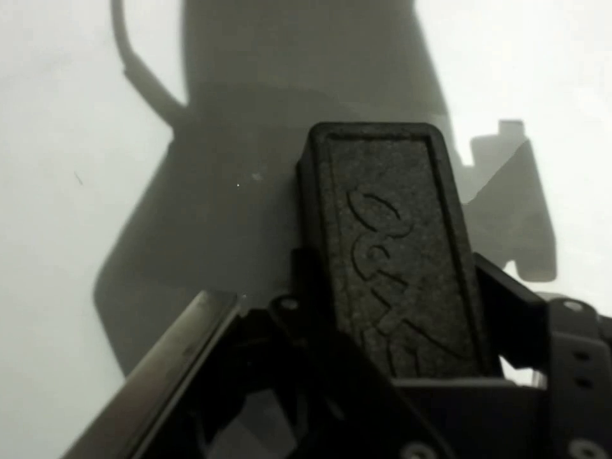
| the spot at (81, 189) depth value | 0.189 metres |
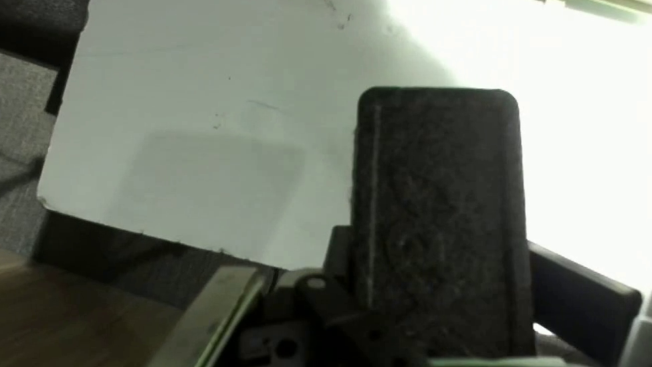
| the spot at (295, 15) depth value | 0.238 metres |
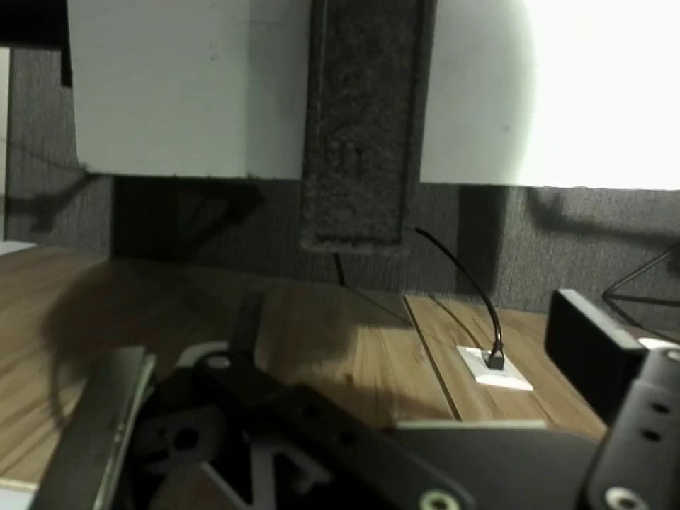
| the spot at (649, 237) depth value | 1.258 metres |
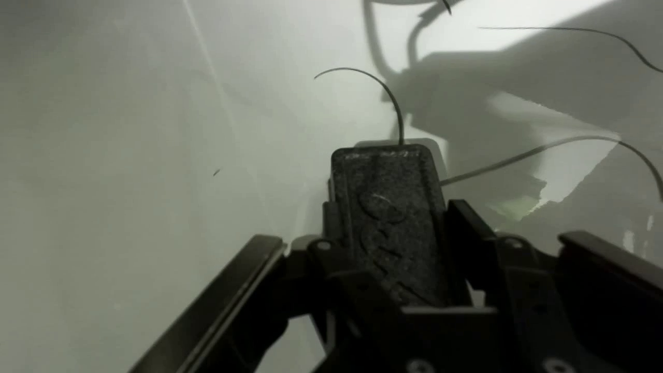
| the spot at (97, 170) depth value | 0.268 metres |
